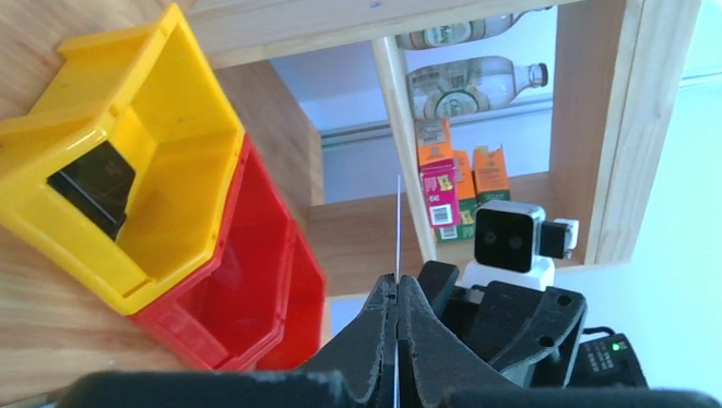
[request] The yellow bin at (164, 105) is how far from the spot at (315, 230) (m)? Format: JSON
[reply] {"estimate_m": 0.425}
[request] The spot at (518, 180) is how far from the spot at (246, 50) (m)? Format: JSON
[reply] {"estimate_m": 0.461}
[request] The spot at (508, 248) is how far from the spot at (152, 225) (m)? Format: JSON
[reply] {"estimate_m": 0.260}
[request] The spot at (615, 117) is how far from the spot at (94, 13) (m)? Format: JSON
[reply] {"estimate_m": 0.461}
